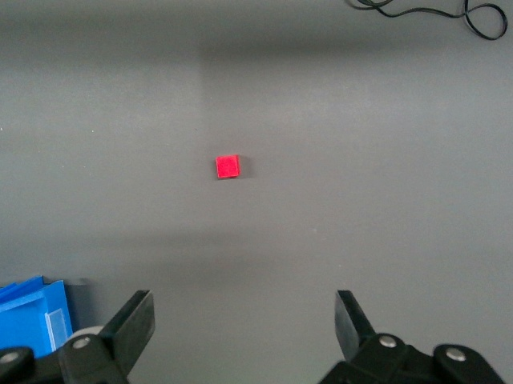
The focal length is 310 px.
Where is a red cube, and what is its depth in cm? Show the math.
Pixel: (228, 168)
Endpoints: (216, 168), (239, 165)
Span in the image = √((239 − 216)² + (168 − 165)²) = 23 px
Actual span ≈ 3.9 cm
Depth = focal length × actual span ÷ span in the image = 310 × 3.9 ÷ 23 = 52.6 cm
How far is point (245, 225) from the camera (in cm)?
59.5
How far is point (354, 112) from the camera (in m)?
0.552
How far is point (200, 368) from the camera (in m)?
0.649
